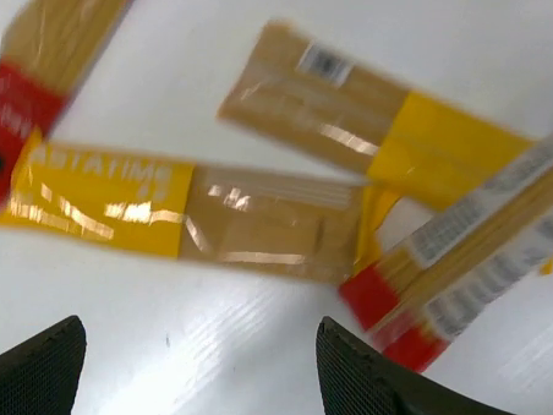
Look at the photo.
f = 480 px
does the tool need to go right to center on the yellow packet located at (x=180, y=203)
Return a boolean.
false

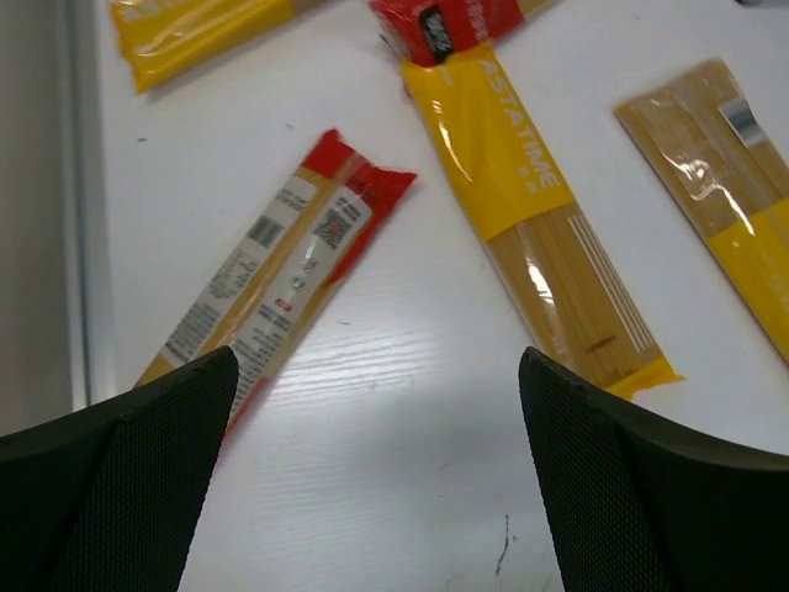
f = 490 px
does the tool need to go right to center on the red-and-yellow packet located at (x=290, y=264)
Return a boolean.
false

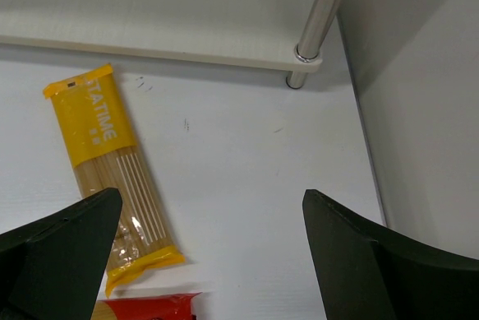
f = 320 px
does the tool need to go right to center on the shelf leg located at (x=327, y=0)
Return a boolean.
true

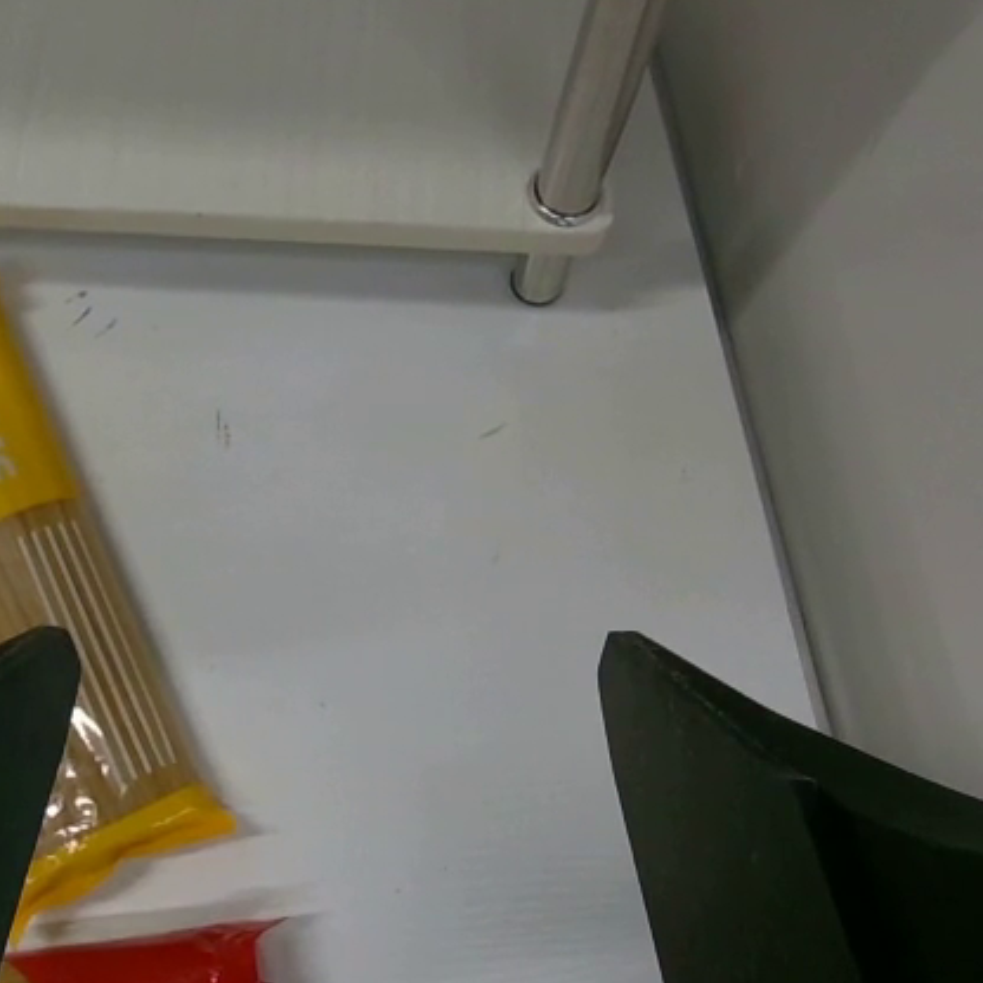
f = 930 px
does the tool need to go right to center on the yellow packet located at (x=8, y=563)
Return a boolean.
false

